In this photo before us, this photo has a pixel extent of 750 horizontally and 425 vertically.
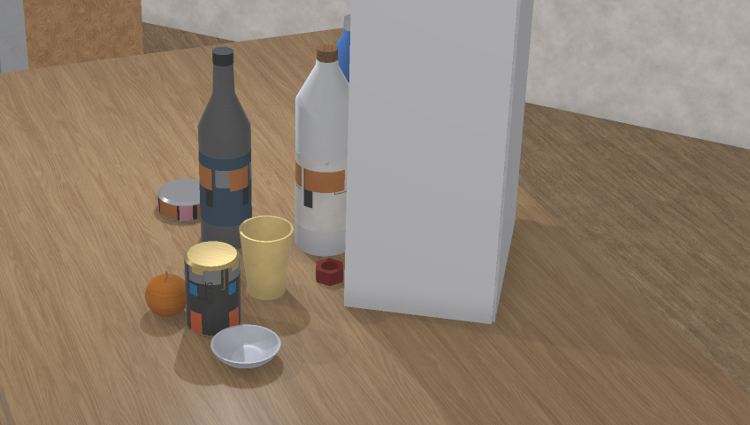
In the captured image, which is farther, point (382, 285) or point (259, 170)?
point (259, 170)

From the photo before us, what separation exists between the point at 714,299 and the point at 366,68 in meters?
1.981

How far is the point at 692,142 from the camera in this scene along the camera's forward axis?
14.566 feet

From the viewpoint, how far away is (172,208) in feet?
7.453

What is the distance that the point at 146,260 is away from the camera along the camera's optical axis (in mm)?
2182

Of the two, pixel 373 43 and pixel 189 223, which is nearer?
pixel 373 43

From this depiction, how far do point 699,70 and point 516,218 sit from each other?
2206mm

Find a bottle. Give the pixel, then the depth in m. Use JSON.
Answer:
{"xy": [224, 158], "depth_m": 2.141}

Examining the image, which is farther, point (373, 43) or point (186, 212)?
point (186, 212)

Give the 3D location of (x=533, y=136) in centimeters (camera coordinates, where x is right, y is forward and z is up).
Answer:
(47.0, 443.9, 22.4)

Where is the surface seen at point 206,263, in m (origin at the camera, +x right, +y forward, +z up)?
(-0.221, 1.966, -0.067)

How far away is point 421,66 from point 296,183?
1.185 feet

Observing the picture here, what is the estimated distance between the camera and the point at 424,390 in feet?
6.293

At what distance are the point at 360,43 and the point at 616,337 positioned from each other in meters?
0.535

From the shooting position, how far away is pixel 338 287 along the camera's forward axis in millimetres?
2133

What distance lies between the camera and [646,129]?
4.506m

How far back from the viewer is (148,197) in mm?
2353

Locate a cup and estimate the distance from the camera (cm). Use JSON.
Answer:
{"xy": [266, 255], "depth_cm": 205.2}

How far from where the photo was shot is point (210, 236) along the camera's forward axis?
2210 millimetres
